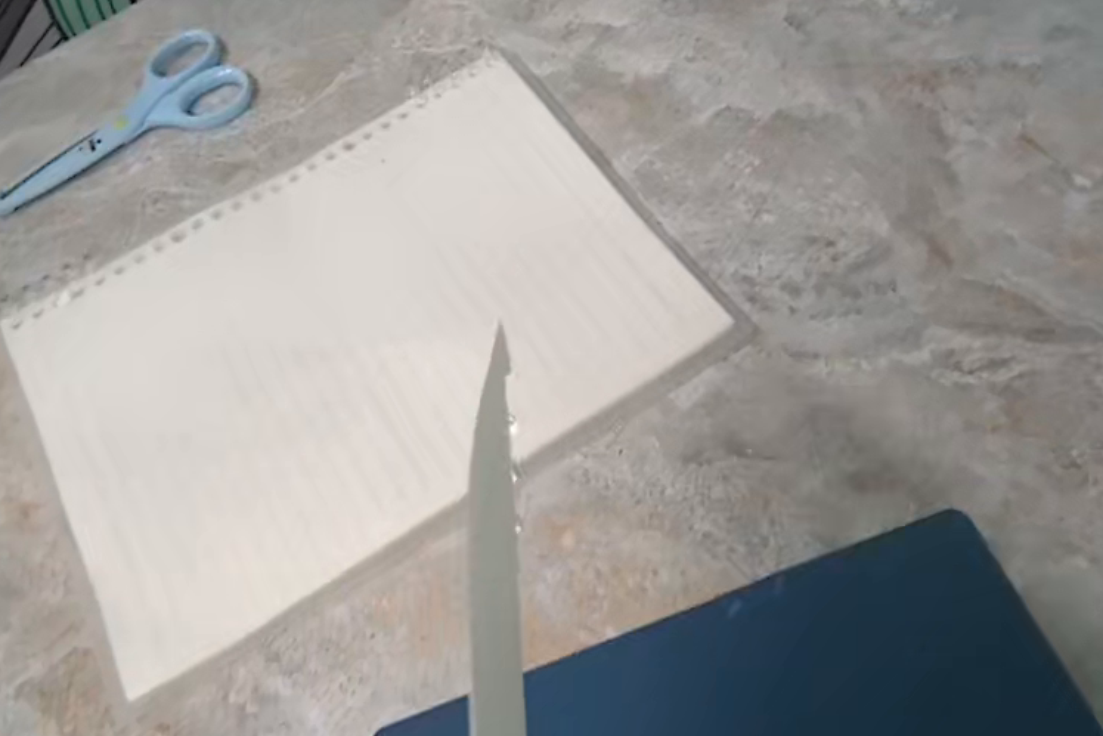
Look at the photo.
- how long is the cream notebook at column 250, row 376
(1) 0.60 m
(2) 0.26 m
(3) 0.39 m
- 2
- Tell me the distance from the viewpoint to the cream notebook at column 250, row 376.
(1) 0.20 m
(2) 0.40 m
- 2
